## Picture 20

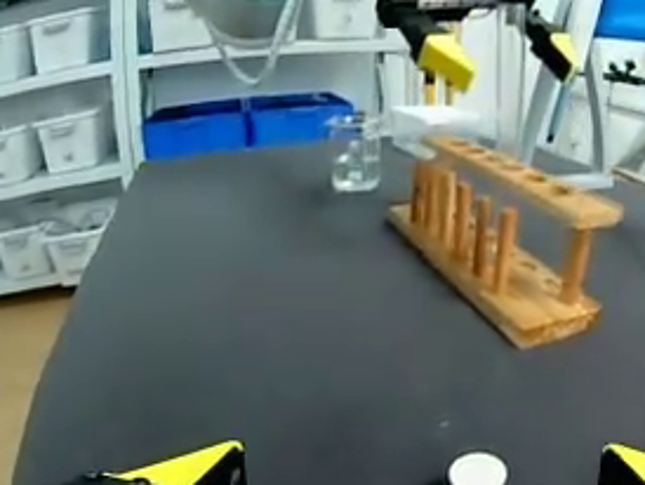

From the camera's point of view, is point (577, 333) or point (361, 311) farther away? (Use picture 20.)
point (361, 311)
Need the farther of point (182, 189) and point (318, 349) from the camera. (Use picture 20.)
point (182, 189)
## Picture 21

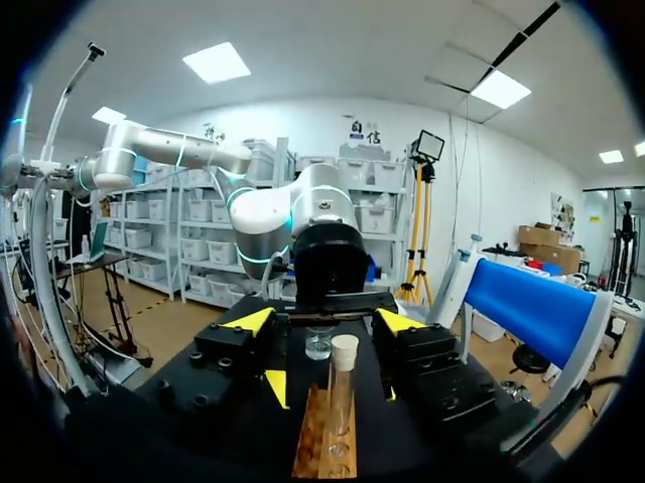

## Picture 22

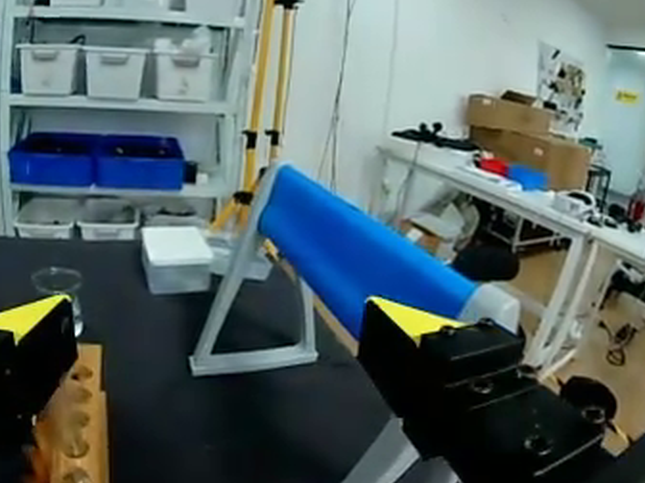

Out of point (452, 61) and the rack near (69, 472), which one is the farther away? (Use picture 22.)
point (452, 61)
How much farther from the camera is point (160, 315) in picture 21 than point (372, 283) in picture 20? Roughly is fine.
1.22 m
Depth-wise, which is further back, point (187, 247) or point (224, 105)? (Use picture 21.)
point (224, 105)
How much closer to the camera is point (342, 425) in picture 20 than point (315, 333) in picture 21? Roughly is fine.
0.17 m
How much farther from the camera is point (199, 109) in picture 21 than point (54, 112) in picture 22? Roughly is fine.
0.51 m
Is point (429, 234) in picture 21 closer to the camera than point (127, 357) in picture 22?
no
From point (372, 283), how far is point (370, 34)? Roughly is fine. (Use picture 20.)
about 1.76 m
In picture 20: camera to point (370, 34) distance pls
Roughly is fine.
about 1.89 m
